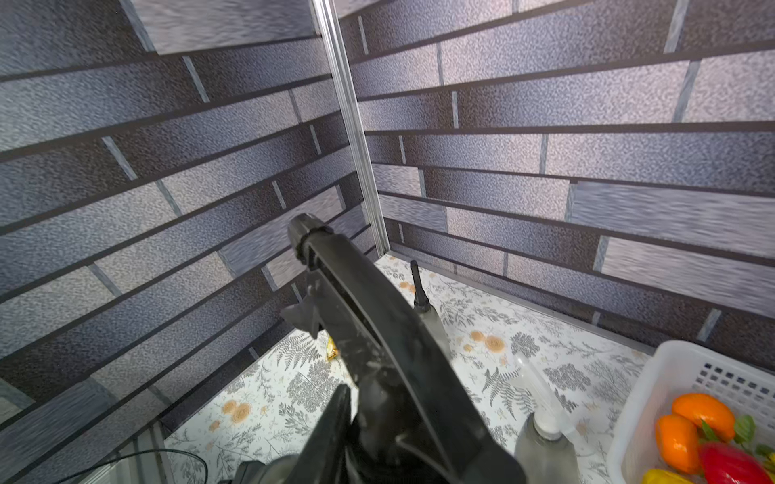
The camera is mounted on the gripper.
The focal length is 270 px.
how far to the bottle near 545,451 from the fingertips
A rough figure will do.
It's 35 cm.

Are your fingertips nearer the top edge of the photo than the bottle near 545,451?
Yes.

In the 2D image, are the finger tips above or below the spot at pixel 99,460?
The finger tips appear above the spot at pixel 99,460 in the 2D image.

